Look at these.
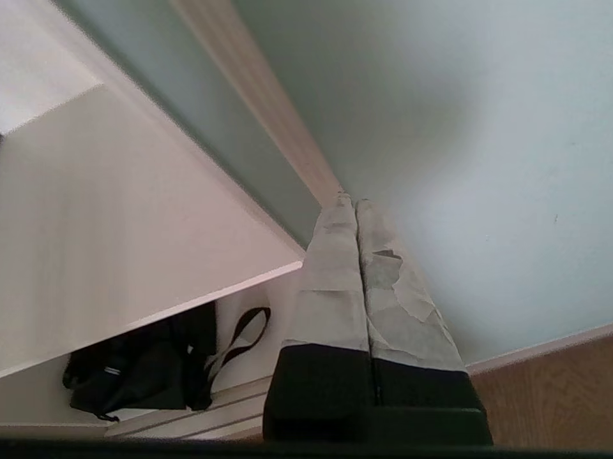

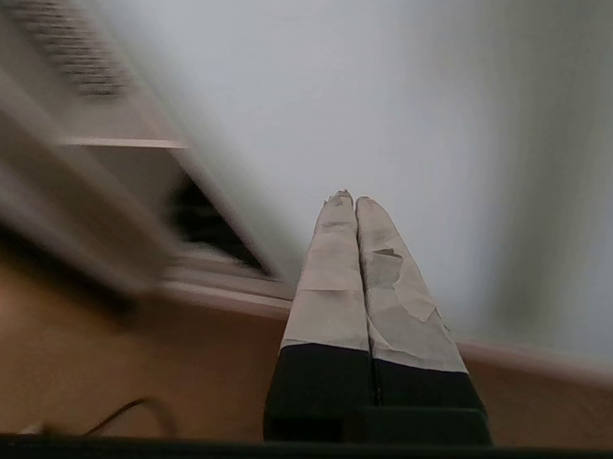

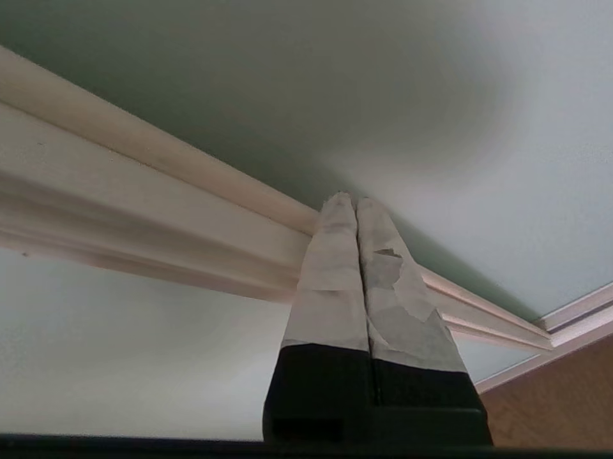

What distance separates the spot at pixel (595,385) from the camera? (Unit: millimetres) 636
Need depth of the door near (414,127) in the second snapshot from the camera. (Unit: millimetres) 388
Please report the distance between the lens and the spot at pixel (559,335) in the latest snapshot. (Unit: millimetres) 601
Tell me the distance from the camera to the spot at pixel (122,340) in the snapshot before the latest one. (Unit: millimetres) 1135
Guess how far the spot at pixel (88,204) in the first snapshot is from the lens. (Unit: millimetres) 640
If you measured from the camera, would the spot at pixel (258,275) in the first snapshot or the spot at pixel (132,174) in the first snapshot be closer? spot at pixel (258,275) in the first snapshot
